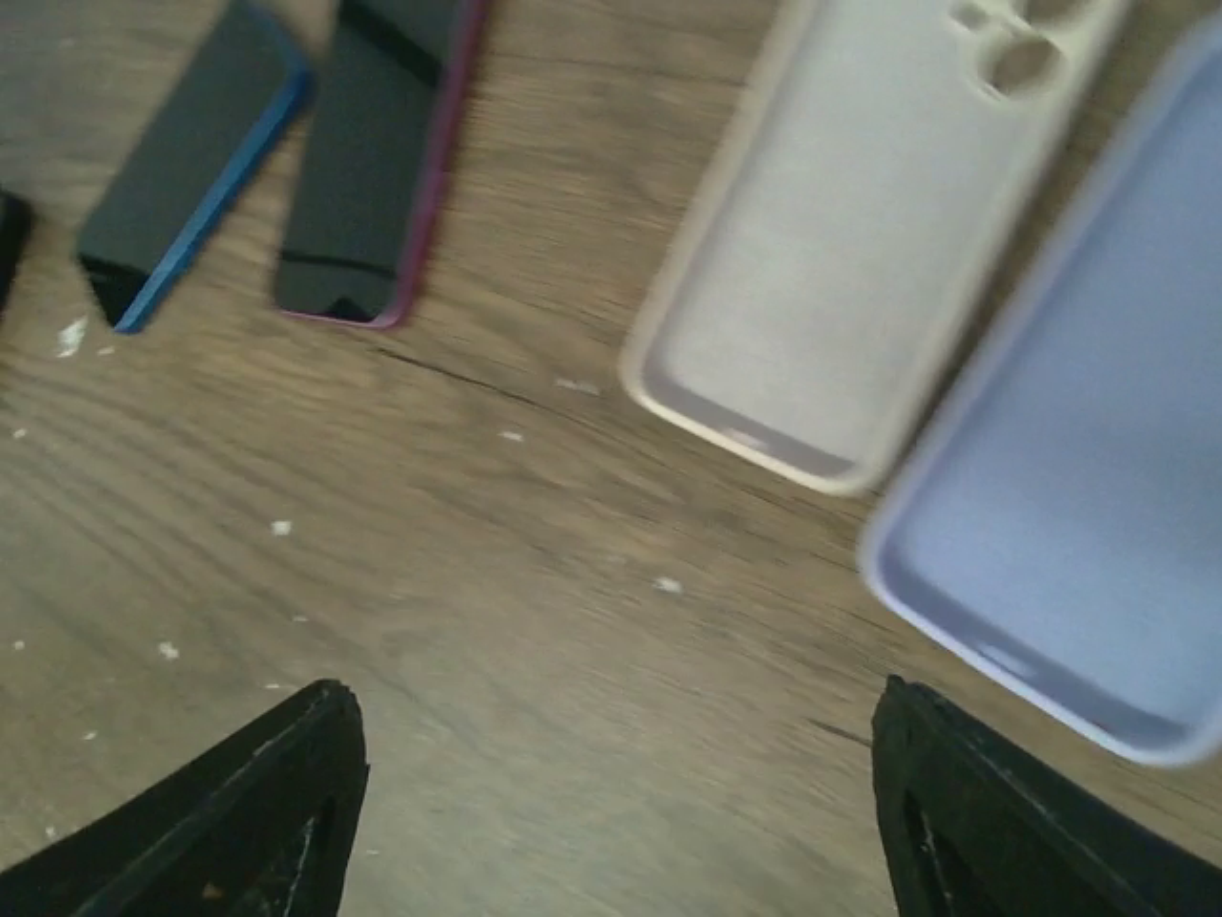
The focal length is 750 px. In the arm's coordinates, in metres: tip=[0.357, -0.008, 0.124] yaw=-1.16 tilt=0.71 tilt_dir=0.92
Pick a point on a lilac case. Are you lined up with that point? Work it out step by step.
Lilac case: at (1045, 535)
Going straight down, the gripper lands at: (782, 656)
Error right in the picture ~ 0.062 m
Error up in the picture ~ 0.029 m
Picture right, in the arm's axes = (cos(yaw), sin(yaw)) = (cos(-1.16), sin(-1.16)) = (0.399, -0.917)
Picture up, in the arm's axes = (-sin(yaw), cos(yaw)) = (0.917, 0.399)
Move = error right * picture right + error up * picture up = 0.062 * (0.399, -0.917) + 0.029 * (0.917, 0.399) = (0.051, -0.045) m
Goal = tip + move = (0.357, -0.008) + (0.051, -0.045) = (0.408, -0.053) m
Length of the move = sqrt(0.051**2 + (-0.045)**2) = 0.068 m
Lined up (within 0.02 m)? 0.068 >= 0.02, so no
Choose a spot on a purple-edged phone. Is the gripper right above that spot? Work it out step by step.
Purple-edged phone: at (392, 81)
Going straight down, the gripper lands at: (782, 656)
Error right in the picture ~ -0.132 m
Error up in the picture ~ 0.199 m
Picture right, in the arm's axes = (cos(yaw), sin(yaw)) = (cos(-1.16), sin(-1.16)) = (0.399, -0.917)
Picture up, in the arm's axes = (-sin(yaw), cos(yaw)) = (0.917, 0.399)
Move = error right * picture right + error up * picture up = -0.132 * (0.399, -0.917) + 0.199 * (0.917, 0.399) = (0.130, 0.200) m
Goal = tip + move = (0.357, -0.008) + (0.130, 0.200) = (0.487, 0.192) m
Length of the move = sqrt(0.130**2 + 0.200**2) = 0.239 m
Lined up (within 0.02 m)? 0.239 >= 0.02, so no
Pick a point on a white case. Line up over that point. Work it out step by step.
White case: at (867, 186)
Going straight down, the gripper lands at: (782, 656)
Error right in the picture ~ 0.028 m
Error up in the picture ~ 0.122 m
Picture right, in the arm's axes = (cos(yaw), sin(yaw)) = (cos(-1.16), sin(-1.16)) = (0.399, -0.917)
Picture up, in the arm's axes = (-sin(yaw), cos(yaw)) = (0.917, 0.399)
Move = error right * picture right + error up * picture up = 0.028 * (0.399, -0.917) + 0.122 * (0.917, 0.399) = (0.123, 0.023) m
Goal = tip + move = (0.357, -0.008) + (0.123, 0.023) = (0.480, 0.015) m
Length of the move = sqrt(0.123**2 + 0.023**2) = 0.125 m
Already lined up (within 0.02 m)? 0.125 >= 0.02, so no
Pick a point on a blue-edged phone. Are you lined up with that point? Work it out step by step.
Blue-edged phone: at (249, 81)
Going straight down, the gripper lands at: (782, 656)
Error right in the picture ~ -0.210 m
Error up in the picture ~ 0.224 m
Picture right, in the arm's axes = (cos(yaw), sin(yaw)) = (cos(-1.16), sin(-1.16)) = (0.399, -0.917)
Picture up, in the arm's axes = (-sin(yaw), cos(yaw)) = (0.917, 0.399)
Move = error right * picture right + error up * picture up = -0.210 * (0.399, -0.917) + 0.224 * (0.917, 0.399) = (0.122, 0.282) m
Goal = tip + move = (0.357, -0.008) + (0.122, 0.282) = (0.479, 0.274) m
Length of the move = sqrt(0.122**2 + 0.282**2) = 0.307 m
Lined up (within 0.02 m)? 0.307 >= 0.02, so no
